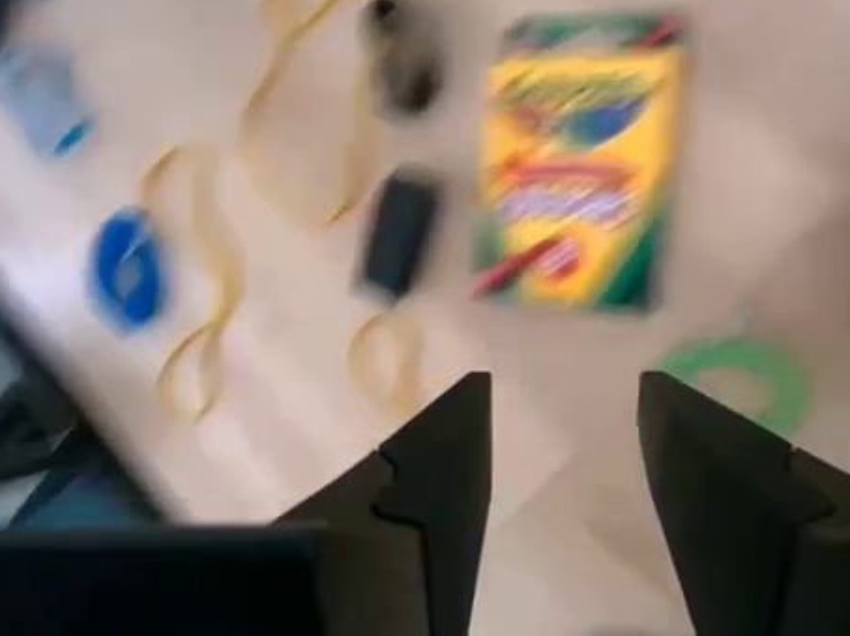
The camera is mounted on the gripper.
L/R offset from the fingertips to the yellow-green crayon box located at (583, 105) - 15 millimeters right
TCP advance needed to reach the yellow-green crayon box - 151 millimeters
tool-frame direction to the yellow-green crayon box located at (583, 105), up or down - up
